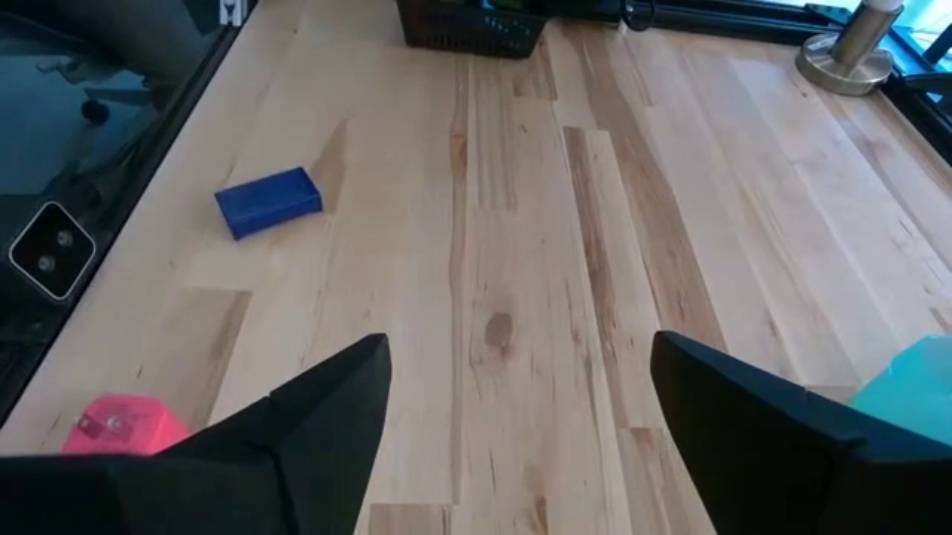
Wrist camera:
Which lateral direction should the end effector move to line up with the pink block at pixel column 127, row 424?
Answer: left
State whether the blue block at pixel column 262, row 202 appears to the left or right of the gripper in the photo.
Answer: left
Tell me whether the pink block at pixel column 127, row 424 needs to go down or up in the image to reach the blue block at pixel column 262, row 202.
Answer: up
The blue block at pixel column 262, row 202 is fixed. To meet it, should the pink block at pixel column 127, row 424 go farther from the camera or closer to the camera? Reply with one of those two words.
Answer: farther
